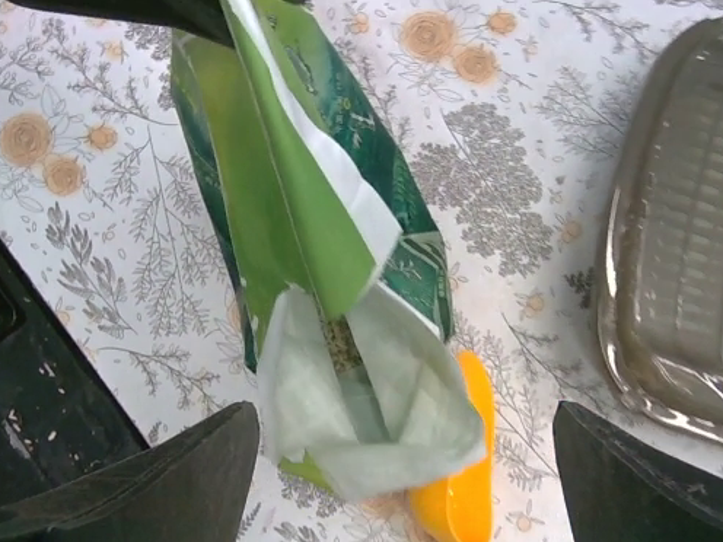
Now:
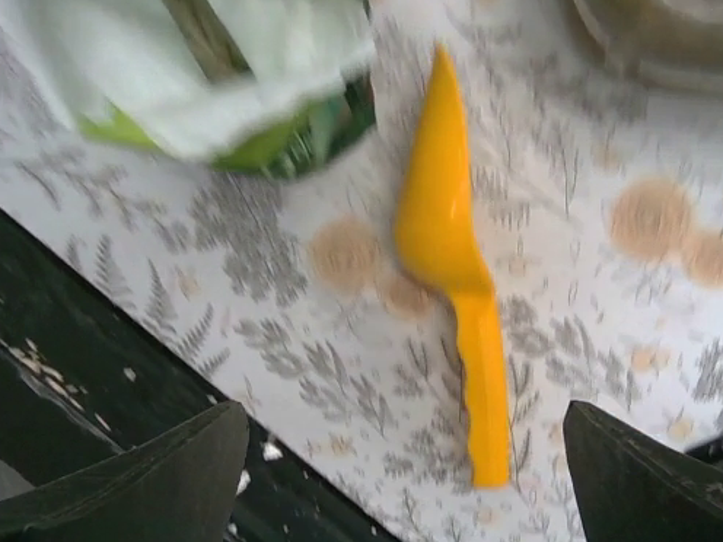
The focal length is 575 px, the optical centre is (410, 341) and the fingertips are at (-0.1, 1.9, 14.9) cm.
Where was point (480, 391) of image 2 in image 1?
out of view
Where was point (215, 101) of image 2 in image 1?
[365, 451]
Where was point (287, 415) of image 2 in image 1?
out of view
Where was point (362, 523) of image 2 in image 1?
out of view
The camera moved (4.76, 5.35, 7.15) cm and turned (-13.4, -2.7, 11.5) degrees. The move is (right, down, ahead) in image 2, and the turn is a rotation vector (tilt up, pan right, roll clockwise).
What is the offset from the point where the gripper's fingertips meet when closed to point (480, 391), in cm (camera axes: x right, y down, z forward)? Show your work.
Match in image 1: out of view, so can't triangulate
Depth by eye ≈ 31.6 cm
Right of the camera = (x − centre x) × depth / focal length = (480 − 410) × 31.6 / 575 = 3.8 cm
Down from the camera = (y − centre y) × depth / focal length = (391 − 341) × 31.6 / 575 = 2.7 cm
From the fingertips = (right, down, depth) − fingertips = (3.8, 2.7, 31.6) − (-0.1, 1.9, 14.9) = (3.9, 0.8, 16.7) cm
Between the fingers? no
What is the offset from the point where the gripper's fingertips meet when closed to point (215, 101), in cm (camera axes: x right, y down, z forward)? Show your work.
Match in image 1: (365, 451)
Lens distortion: small
Corrected for the turn = (365, 451) rotated by (13.4, 2.7, -11.5) degrees = (402, 320)
Parallax in y = 320 − 101 = 219 px
Pixels from centre = 320 − 341 = -21 px
Depth = (focal length × move down − pixels from centre × move ahead) / parallax = (575 × 5.35 − (-21) × 7.15) / 219 = (3076.25 − (-150.15)) / 219 = 3226.4 / 219 = 14.7 cm
Right of the camera = (x − centre x) × depth / focal length = (215 − 410) × 14.7 / 575 = -5.0 cm
Down from the camera = (y − centre y) × depth / focal length = (101 − 341) × 14.7 / 575 = -6.1 cm
From the fingertips = (right, down, depth) − fingertips = (-5.0, -6.1, 14.7) − (-0.1, 1.9, 14.9) = (-4.9, -8.0, -0.2) cm
Between the fingers? no
